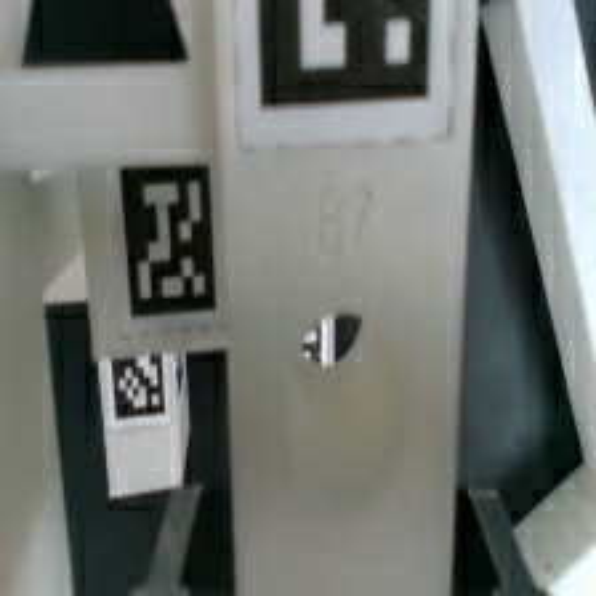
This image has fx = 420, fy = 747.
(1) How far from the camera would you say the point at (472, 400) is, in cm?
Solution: 22.3
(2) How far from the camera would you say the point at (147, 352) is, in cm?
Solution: 9.9
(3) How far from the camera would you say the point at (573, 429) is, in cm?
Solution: 23.0
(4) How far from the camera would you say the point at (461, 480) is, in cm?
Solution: 22.9
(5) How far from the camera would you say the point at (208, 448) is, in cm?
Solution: 21.7
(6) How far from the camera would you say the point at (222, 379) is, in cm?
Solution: 21.2
